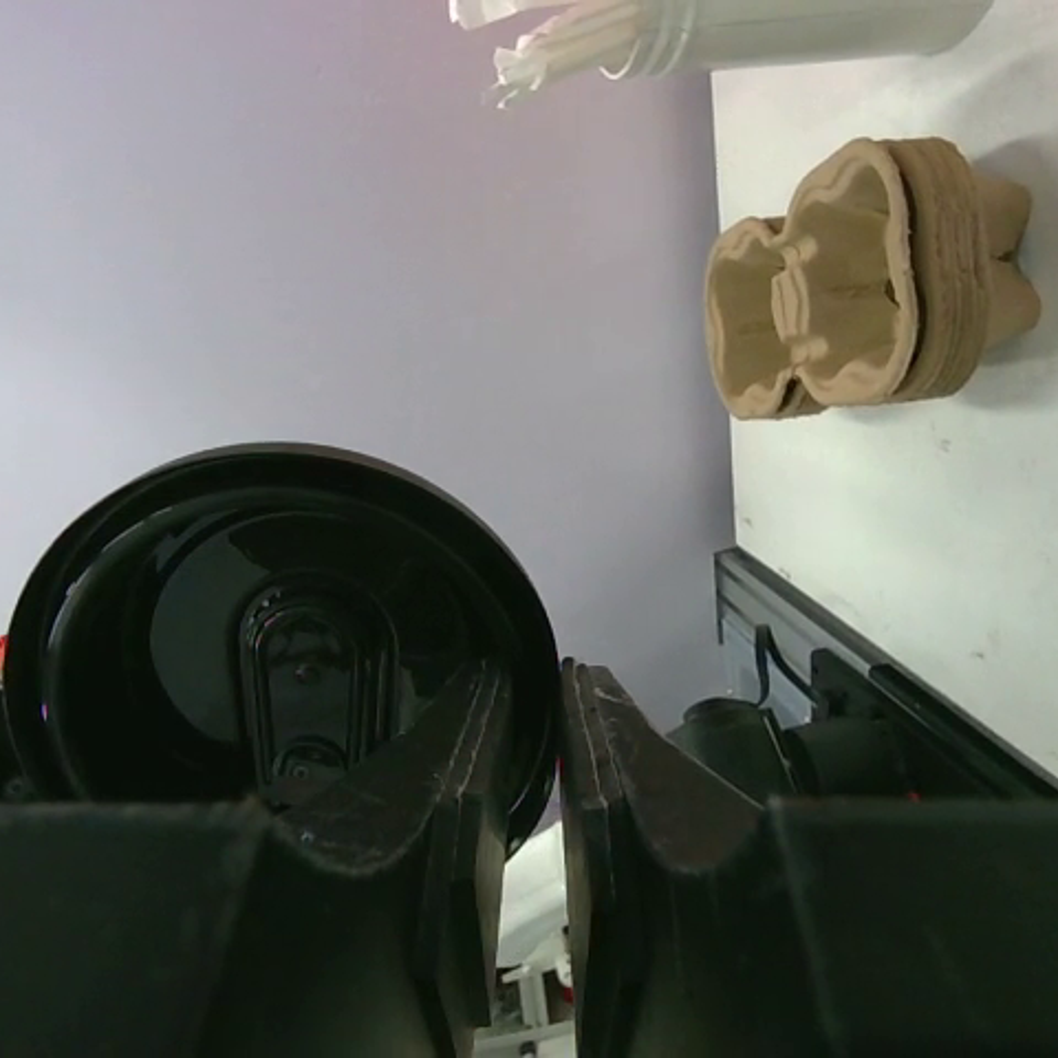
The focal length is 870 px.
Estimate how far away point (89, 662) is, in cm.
14.2
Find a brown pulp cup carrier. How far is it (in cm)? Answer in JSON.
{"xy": [867, 298], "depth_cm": 40.4}
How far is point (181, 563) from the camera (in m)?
0.144
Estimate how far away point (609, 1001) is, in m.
0.067
